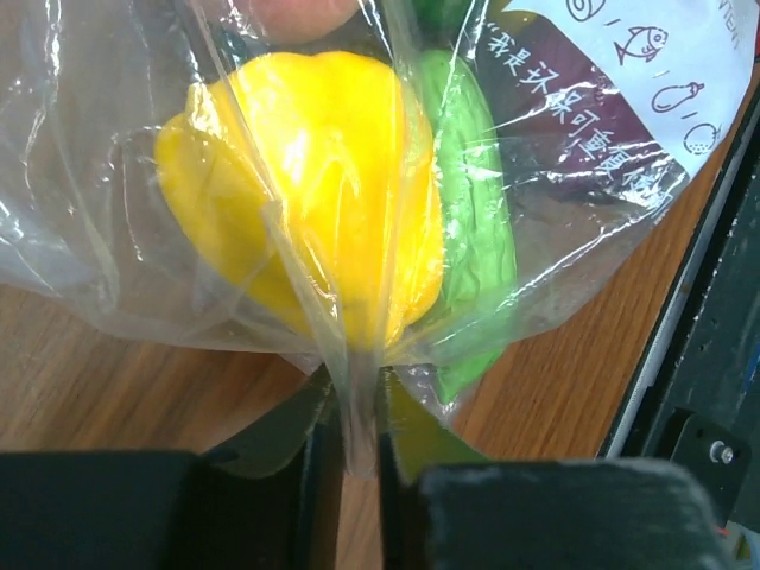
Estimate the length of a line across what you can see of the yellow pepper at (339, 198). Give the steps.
Physical span ≈ 7.8 cm
Endpoints: (176, 217), (435, 187)
Span in the image = √((435 − 176)² + (217 − 187)²) = 261 px
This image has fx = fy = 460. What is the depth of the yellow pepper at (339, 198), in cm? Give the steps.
Depth = focal length × physical span / span in the image = 460 × 7.8 / 261 = 13.7 cm
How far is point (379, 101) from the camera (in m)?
0.13
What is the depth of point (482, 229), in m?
0.15
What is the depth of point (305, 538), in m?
0.07
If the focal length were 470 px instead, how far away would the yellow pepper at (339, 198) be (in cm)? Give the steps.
Depth = focal length × physical span / span in the image = 470 × 7.8 / 261 = 14.0 cm
